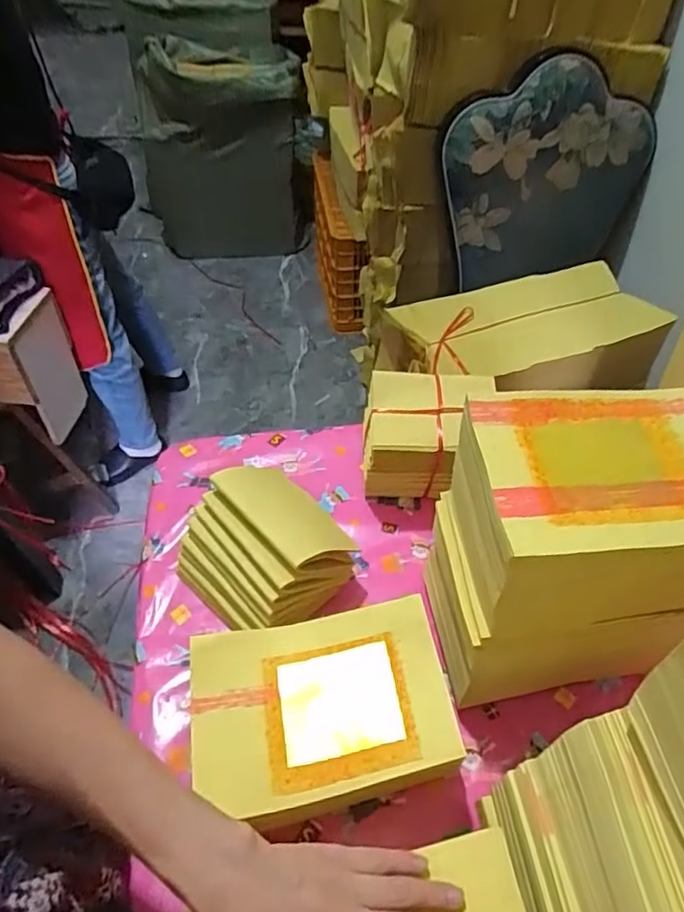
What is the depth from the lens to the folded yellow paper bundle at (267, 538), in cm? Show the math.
Edges: (211, 475), (333, 597)
Real span across the line of sight ~ 19.8 cm
Apparent span = sqrt((333 - 211)**2 + (597 - 475)**2) = 173 px
Focal length ~ 580 px
Depth = focal length * real span / apparent span = 580 * 19.8 / 173 = 66.4 cm
